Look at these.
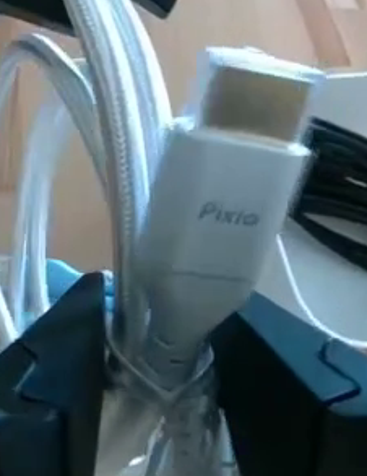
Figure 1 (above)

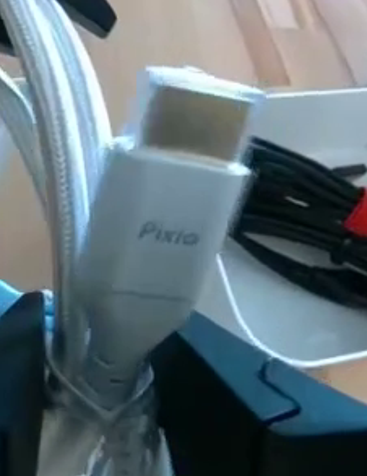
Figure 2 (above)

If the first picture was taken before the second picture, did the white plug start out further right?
yes
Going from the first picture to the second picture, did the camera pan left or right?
right
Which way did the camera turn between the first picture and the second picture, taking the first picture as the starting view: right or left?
right
